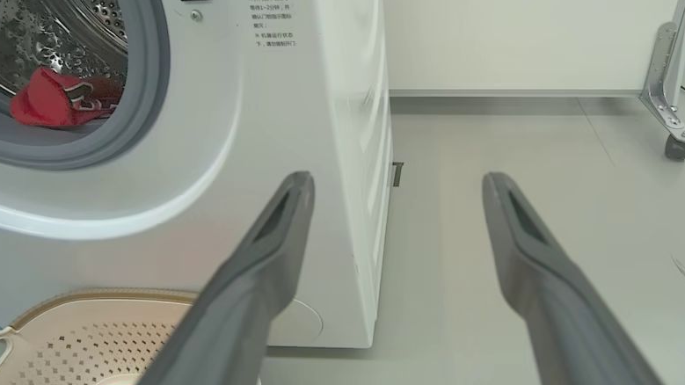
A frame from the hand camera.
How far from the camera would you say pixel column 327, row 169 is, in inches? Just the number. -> 14.0
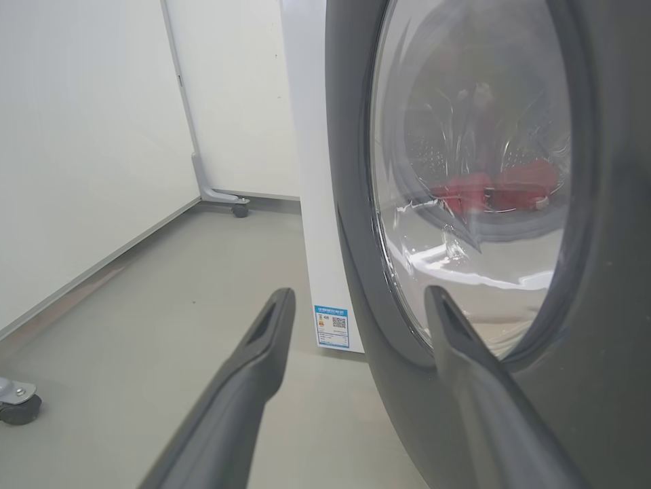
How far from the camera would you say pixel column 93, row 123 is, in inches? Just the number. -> 33.0
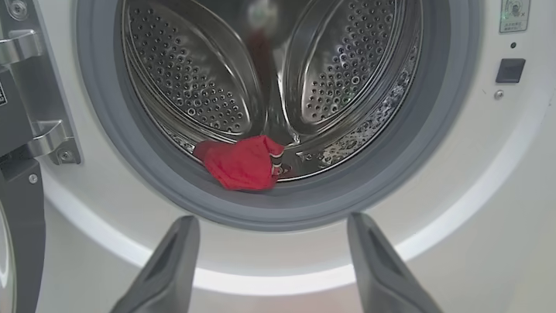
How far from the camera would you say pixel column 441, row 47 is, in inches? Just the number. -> 11.9
